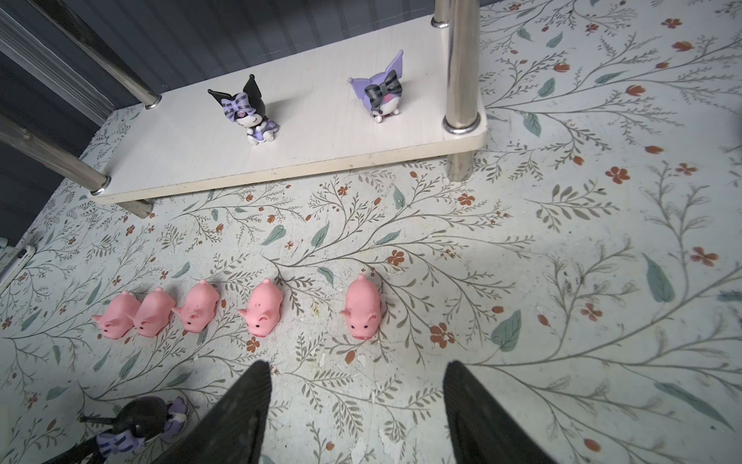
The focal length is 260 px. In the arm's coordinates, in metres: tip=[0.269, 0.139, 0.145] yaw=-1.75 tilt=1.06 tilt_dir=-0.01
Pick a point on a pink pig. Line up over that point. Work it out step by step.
Pink pig: at (261, 314)
Spot straight below the gripper: (404, 389)
Gap right in the picture ≈ -0.123 m
Gap up in the picture ≈ 0.057 m
Picture right, in the arm's axes = (cos(yaw), sin(yaw)) = (cos(-1.75), sin(-1.75)) = (-0.178, -0.984)
Picture up, in the arm's axes = (-sin(yaw), cos(yaw)) = (0.984, -0.178)
Move = gap right × picture right + gap up × picture up = -0.123 × (-0.178, -0.984) + 0.057 × (0.984, -0.178) = (0.078, 0.111) m
Target = tip + move = (0.269, 0.139) + (0.078, 0.111) = (0.347, 0.250) m
Length of the move = √(0.078² + 0.111²) = 0.136 m
Lined up before moving (within 0.02 m)? 0.136 ≥ 0.02, so no
